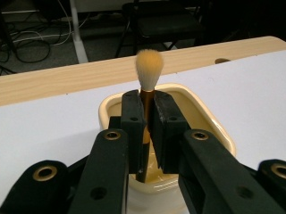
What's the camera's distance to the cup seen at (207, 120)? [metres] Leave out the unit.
0.150
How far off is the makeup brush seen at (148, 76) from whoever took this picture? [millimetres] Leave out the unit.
99
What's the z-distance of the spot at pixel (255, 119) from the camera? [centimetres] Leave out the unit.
30.4
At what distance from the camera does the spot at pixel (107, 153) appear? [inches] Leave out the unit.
2.5
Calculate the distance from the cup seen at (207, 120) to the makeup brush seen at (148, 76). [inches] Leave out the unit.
2.9
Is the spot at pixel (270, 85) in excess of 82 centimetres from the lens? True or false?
False
